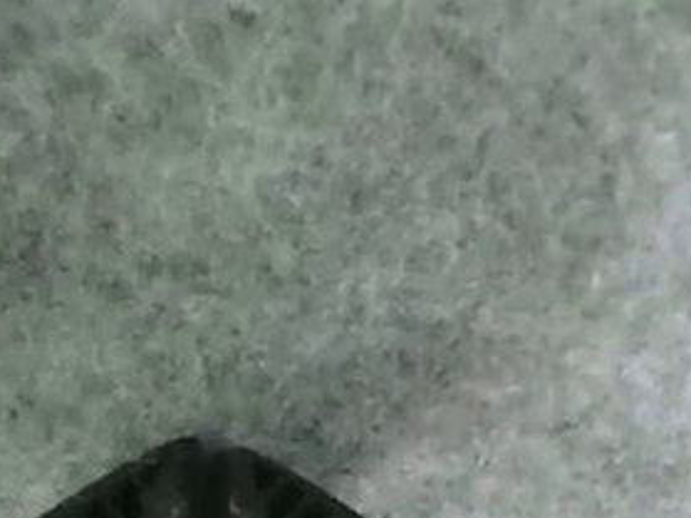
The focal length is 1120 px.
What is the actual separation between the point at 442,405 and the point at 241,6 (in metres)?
0.057

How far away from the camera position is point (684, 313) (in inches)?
5.96

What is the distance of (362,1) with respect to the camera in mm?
133

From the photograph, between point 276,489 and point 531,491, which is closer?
point 276,489

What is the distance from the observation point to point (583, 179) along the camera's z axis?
14.4cm

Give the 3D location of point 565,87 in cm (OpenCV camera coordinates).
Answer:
(2.7, -2.1, 14.1)

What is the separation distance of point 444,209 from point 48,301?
0.165 ft

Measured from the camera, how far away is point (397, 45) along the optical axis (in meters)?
0.135

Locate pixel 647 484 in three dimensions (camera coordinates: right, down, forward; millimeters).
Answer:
(41, 31, 157)

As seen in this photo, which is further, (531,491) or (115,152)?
(531,491)

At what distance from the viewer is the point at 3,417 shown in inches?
5.41

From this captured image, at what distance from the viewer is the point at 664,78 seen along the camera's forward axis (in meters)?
0.143

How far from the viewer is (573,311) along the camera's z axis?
14.8 centimetres

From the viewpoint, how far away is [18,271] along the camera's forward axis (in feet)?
0.439

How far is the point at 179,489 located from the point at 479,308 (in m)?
0.047

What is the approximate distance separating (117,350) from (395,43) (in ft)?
0.166

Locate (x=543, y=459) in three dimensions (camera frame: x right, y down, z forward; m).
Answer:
(0.026, 0.027, 0.153)

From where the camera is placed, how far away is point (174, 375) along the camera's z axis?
14.0 cm
